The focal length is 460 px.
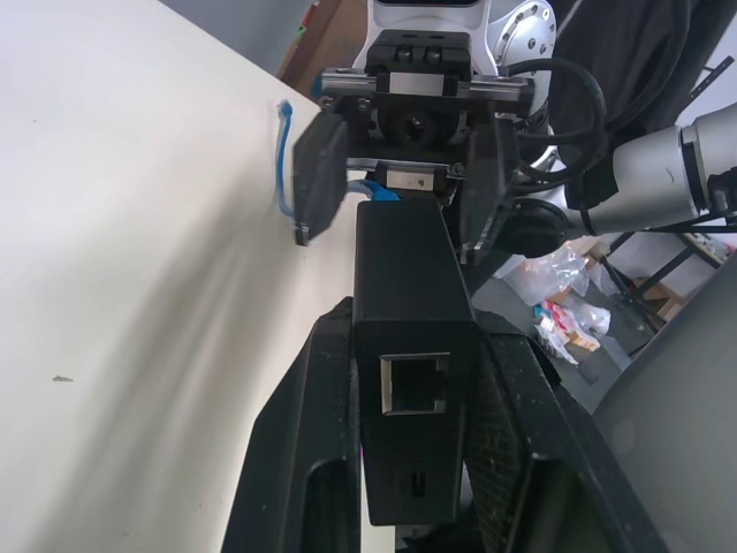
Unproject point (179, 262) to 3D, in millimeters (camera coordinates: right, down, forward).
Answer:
(-112, -10, 268)

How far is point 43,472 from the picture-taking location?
0.162m

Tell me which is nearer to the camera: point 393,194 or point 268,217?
point 393,194

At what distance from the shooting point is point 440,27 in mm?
180

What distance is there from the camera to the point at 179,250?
0.274 metres

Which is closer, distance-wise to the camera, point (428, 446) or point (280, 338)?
point (428, 446)

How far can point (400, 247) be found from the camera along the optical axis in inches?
3.84

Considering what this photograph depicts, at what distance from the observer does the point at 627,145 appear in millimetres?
319

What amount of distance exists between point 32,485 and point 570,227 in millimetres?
352

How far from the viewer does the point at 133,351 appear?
212mm

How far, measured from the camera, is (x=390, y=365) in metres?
0.076

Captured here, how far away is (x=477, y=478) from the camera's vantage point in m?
0.077

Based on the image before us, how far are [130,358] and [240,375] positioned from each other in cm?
5.5

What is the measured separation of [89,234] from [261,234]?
0.386 feet

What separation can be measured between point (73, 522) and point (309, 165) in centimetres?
14.9

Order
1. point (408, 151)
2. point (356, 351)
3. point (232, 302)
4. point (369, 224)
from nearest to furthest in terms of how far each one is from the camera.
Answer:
point (356, 351), point (369, 224), point (408, 151), point (232, 302)

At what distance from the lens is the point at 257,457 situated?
0.062 metres

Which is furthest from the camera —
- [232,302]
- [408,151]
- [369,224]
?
[232,302]

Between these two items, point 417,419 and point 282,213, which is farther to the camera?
point 282,213

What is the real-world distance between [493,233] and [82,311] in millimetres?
192

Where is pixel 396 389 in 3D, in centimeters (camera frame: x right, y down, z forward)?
(0.5, 1.9, 7.8)

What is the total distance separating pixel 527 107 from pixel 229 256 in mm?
205

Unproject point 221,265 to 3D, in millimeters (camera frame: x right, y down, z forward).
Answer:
(-93, -8, 287)
